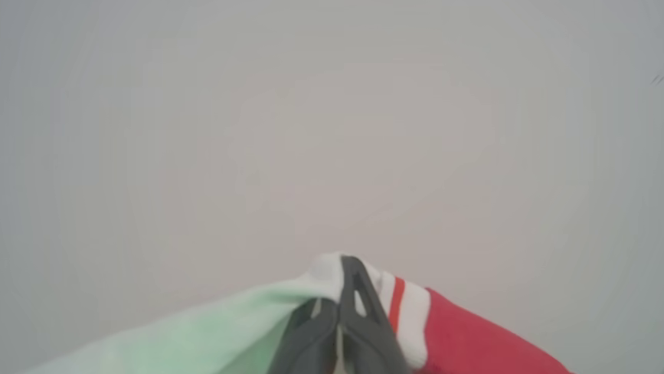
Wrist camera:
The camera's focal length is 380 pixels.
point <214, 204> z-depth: 11.8 in
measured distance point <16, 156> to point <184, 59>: 5.7 in
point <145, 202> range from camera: 11.3 in
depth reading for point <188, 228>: 11.6 in
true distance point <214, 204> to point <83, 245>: 3.8 in
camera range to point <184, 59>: 11.5 in
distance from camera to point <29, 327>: 10.5 in
